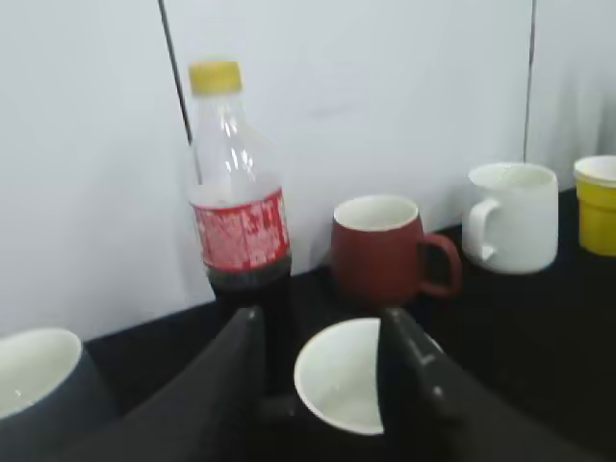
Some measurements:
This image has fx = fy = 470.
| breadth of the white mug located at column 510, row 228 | 3.6 inches |
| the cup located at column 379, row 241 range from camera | 15.3 inches |
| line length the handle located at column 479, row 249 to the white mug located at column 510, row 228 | 1.4 inches |
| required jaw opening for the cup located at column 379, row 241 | 4.0 inches |
